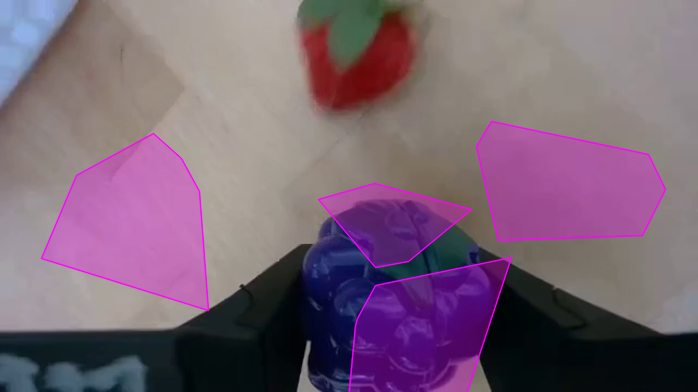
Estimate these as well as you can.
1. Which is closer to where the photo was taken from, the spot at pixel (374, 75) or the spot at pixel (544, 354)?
The spot at pixel (544, 354)
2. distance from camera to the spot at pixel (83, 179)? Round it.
14 cm
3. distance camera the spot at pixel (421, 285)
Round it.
8 cm
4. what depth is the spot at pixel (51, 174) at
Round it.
14 cm
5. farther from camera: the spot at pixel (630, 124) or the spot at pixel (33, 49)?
The spot at pixel (33, 49)
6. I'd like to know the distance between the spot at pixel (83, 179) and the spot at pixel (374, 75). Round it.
13 cm
